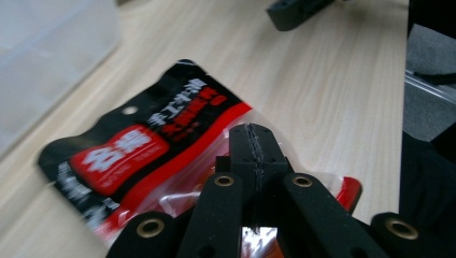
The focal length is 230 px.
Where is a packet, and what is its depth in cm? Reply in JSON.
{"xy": [127, 169], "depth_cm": 11.8}
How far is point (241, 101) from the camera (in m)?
0.156
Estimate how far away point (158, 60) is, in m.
0.178
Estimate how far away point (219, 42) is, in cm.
19.6
